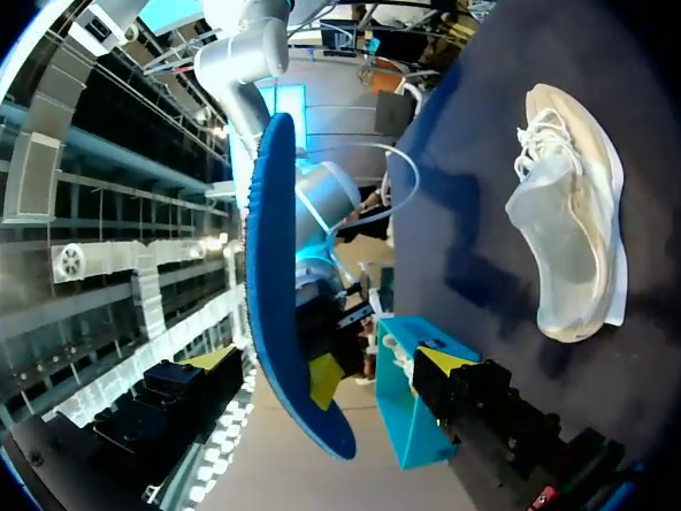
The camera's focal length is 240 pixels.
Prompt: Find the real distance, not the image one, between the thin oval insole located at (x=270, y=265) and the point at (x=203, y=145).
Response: approx. 7.62 m

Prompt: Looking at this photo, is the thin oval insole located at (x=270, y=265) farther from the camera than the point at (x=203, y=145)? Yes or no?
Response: no

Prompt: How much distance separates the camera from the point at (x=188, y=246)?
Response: approx. 5.15 m

